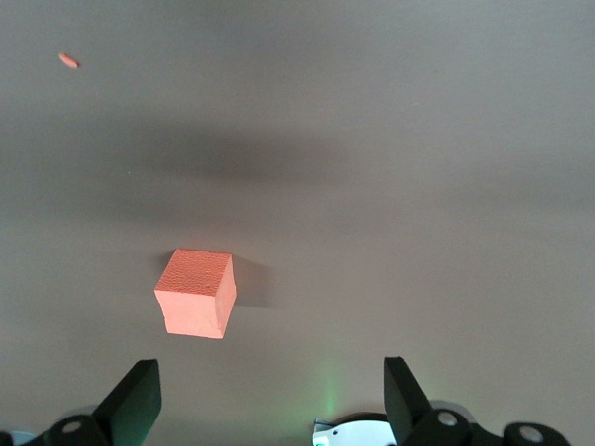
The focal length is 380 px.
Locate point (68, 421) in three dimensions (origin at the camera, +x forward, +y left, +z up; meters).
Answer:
(0.103, 0.063, -0.055)

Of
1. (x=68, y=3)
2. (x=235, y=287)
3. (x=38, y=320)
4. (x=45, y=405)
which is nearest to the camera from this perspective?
(x=68, y=3)

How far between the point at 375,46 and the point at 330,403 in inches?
18.81

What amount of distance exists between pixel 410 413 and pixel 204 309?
0.280 metres

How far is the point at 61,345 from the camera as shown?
0.544 meters

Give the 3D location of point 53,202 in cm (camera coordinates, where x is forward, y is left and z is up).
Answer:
(38.6, 24.9, 2.1)

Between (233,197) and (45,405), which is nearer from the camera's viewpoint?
(233,197)

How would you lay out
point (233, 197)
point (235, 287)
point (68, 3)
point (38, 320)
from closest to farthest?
point (68, 3)
point (233, 197)
point (235, 287)
point (38, 320)

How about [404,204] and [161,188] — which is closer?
[404,204]

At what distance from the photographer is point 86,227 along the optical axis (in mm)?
401

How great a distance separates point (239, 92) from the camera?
294mm

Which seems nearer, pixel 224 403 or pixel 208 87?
pixel 208 87

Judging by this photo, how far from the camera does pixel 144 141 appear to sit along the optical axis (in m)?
0.330

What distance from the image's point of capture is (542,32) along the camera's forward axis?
24.4 cm

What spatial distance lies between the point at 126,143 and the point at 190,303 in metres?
0.156

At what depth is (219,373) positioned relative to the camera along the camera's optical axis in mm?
539

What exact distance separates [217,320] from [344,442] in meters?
0.307

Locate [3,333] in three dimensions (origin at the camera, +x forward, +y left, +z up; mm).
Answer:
(543, 424, -160)

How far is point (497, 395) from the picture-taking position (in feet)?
1.589

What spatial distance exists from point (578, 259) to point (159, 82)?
395 millimetres

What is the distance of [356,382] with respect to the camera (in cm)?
50.8

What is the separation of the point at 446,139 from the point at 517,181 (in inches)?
2.84

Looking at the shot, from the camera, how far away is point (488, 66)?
0.260m
